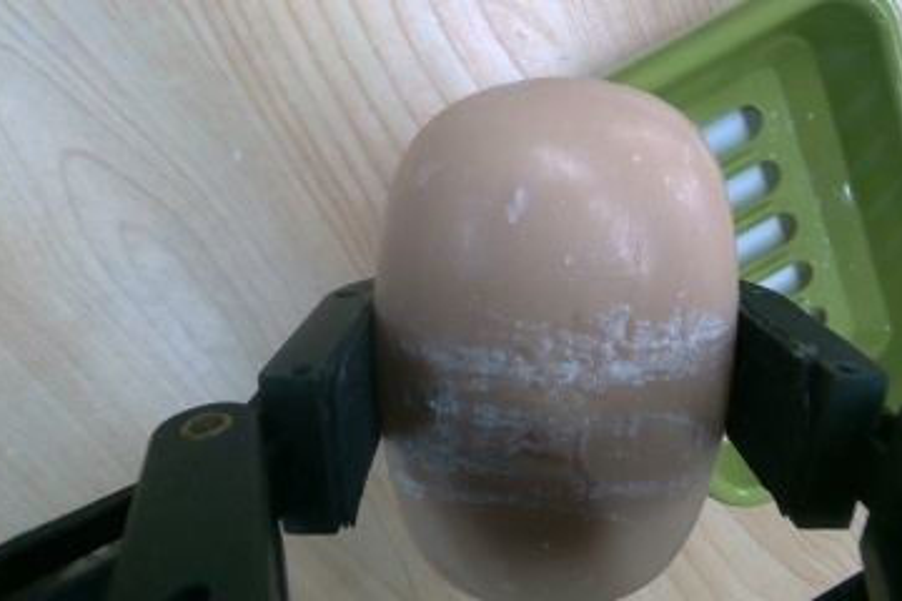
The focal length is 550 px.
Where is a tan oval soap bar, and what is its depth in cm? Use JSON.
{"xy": [557, 279], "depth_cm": 6.8}
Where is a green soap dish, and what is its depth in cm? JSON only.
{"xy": [790, 76], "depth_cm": 15.7}
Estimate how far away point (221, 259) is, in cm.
15.1
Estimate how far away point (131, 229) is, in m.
0.145
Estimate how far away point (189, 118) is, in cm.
14.0
